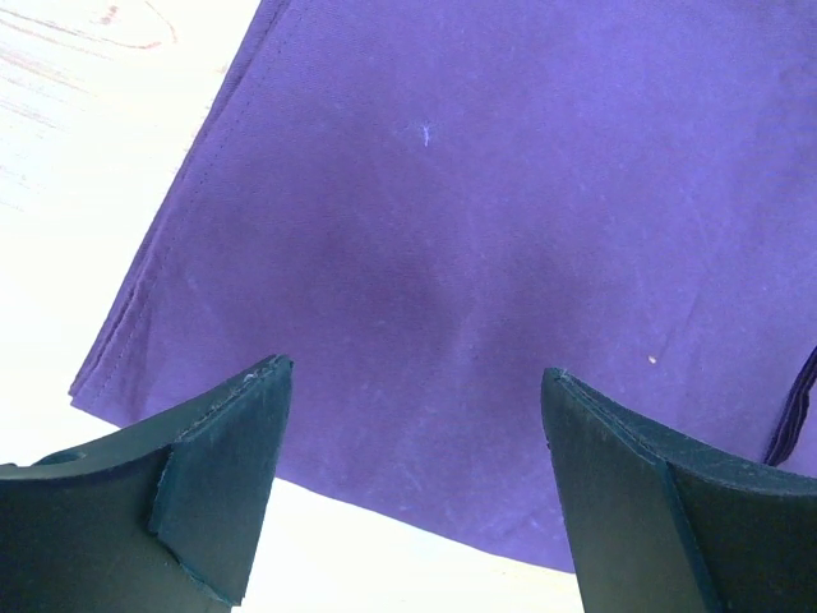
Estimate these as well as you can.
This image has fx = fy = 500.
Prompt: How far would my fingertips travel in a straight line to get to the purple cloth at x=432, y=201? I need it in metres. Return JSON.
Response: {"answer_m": 0.080}

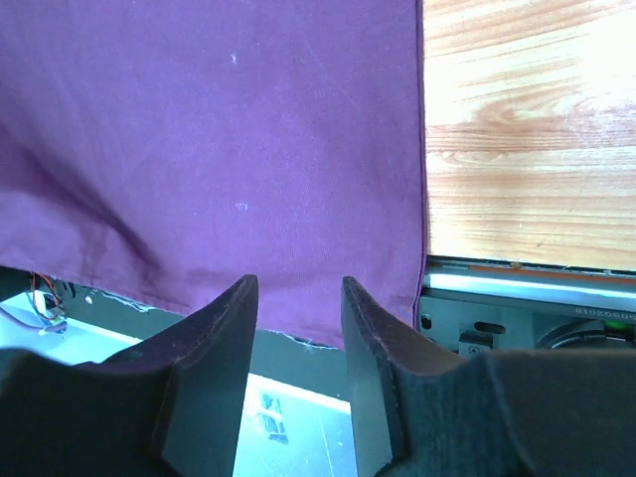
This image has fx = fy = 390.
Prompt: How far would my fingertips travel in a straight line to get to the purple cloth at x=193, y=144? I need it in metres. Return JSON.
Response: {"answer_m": 0.173}

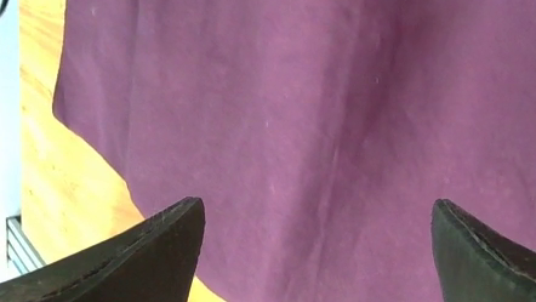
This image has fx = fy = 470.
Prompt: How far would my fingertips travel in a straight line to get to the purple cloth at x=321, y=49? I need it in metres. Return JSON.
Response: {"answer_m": 0.094}

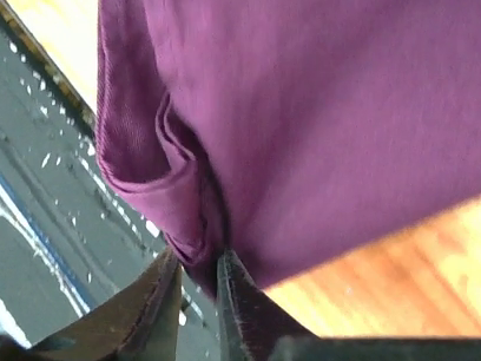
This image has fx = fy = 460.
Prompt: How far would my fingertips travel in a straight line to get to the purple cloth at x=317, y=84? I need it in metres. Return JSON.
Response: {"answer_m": 0.073}

